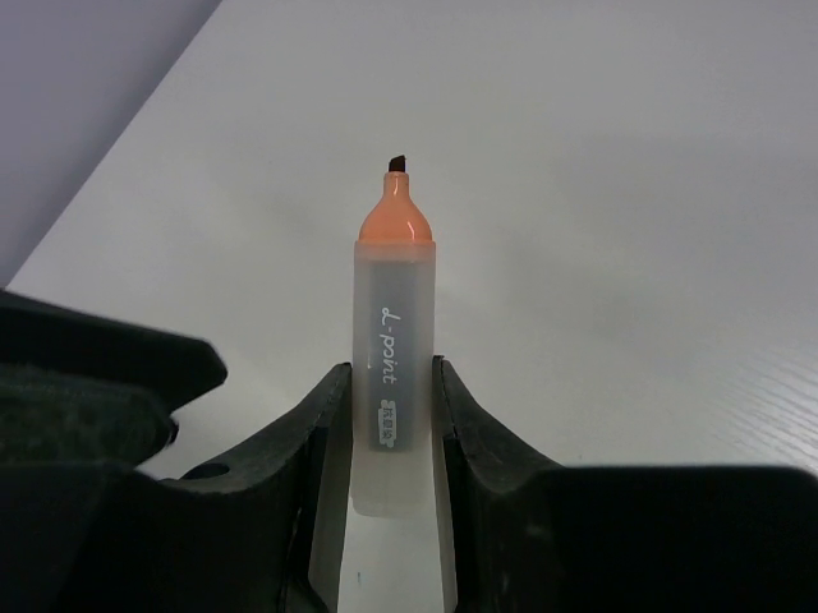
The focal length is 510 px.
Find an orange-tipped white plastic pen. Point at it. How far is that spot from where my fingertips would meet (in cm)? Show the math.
Where the fingertips would meet: pixel (393, 375), depth ~ 14.9 cm
Orange-tipped white plastic pen: pixel (393, 326), depth ~ 14.0 cm
Ahead = object depth - fingertip depth = 14.0 - 14.9 = -0.9 cm
Right of the fingertips ~ 0.0 cm
Down from the fingertips ~ -1.5 cm
Straight-line distance = sqrt(ahead**2 + right**2 + down**2) = sqrt((-0.9)**2 + 0.0**2 + (-1.5)**2) = 1.7 cm
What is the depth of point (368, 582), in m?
0.215
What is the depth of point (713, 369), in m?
0.187
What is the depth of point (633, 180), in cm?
23.1
